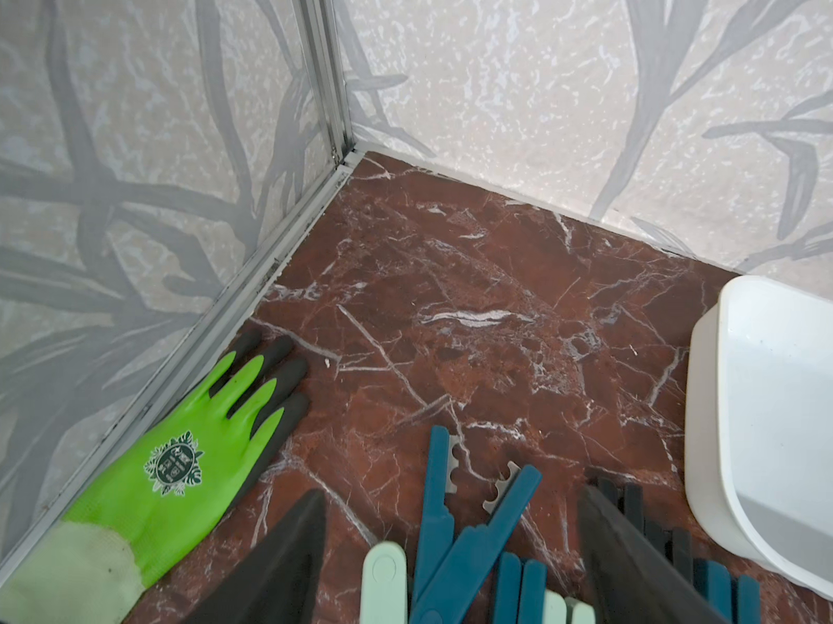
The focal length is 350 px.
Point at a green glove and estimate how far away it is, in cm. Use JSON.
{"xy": [154, 503], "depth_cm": 26.4}
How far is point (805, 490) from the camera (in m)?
0.324
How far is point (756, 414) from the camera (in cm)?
35.5
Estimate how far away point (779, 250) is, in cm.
43.9
